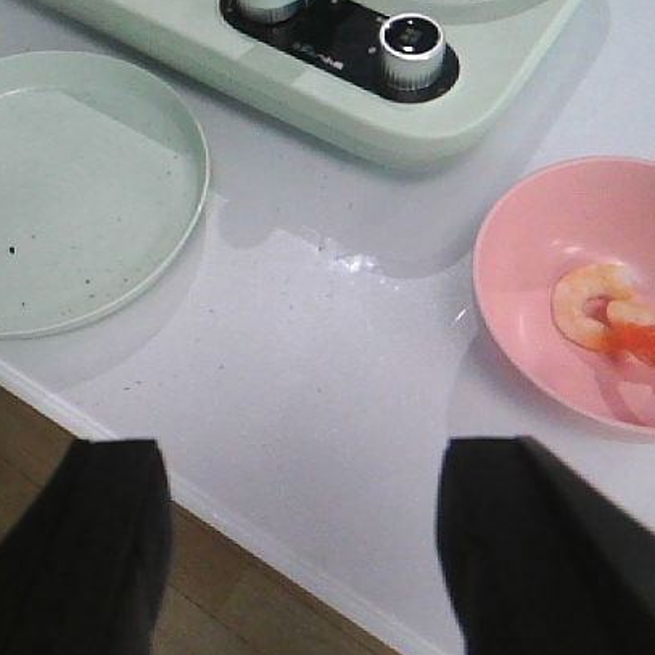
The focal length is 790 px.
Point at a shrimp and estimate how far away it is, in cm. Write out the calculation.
Location: (588, 287)
Edges: (593, 264), (593, 350)
Size in the image = 350 - 264 = 86 px
Real size ~ 4.2 cm
Distance = focal length * real size / size in the image = 790 * 4.2 / 86 = 38.6 cm
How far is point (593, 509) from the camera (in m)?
0.09
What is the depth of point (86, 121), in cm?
45.5
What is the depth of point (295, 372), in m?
0.38
